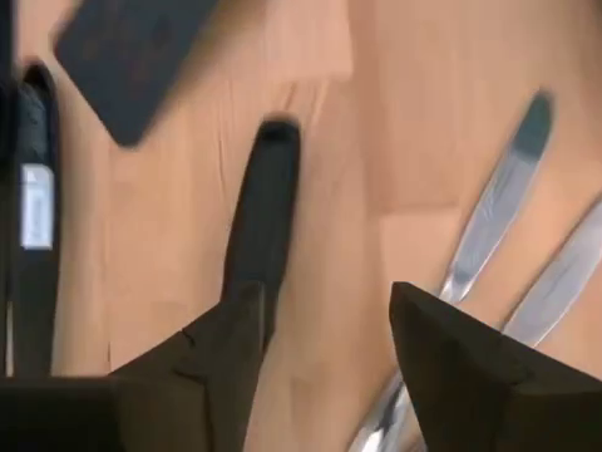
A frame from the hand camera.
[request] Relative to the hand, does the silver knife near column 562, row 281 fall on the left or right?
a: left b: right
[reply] b
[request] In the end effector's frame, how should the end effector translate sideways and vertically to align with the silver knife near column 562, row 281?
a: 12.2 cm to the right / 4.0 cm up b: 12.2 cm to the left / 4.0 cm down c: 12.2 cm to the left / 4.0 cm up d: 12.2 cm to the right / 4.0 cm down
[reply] d
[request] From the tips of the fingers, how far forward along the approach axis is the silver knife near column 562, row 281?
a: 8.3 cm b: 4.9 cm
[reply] a
